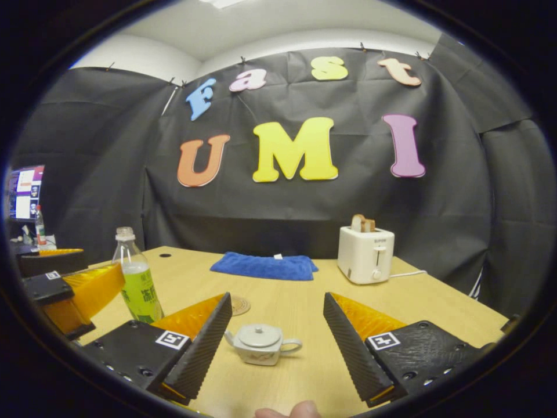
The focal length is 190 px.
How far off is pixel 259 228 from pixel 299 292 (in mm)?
421

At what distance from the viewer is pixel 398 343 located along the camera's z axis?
0.05 m

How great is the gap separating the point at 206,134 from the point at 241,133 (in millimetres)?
238

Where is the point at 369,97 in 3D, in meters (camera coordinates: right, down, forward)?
(0.426, -0.614, 0.683)

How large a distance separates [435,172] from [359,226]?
460mm

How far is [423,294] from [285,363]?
40.3 cm

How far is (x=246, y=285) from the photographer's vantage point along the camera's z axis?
0.49 meters

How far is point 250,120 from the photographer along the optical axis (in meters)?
0.89

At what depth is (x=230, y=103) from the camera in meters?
0.95

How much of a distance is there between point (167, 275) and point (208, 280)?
15.4 cm

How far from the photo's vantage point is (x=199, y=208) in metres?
0.91

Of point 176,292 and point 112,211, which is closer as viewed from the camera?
point 176,292

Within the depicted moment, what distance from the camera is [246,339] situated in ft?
0.58

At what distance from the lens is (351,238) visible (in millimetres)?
527

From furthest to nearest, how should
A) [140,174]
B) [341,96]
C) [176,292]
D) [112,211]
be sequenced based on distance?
1. [140,174]
2. [112,211]
3. [341,96]
4. [176,292]

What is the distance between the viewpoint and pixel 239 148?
88.5 centimetres

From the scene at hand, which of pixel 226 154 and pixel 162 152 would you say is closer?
pixel 226 154

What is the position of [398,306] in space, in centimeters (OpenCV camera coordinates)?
(27.4, 24.0, 31.2)

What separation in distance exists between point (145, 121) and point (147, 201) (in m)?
0.71

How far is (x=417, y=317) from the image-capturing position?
24.7 cm

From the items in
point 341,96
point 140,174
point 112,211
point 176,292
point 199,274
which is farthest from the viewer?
point 140,174

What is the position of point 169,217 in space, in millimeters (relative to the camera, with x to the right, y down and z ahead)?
(-629, 44, 980)

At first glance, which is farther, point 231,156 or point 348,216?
point 231,156
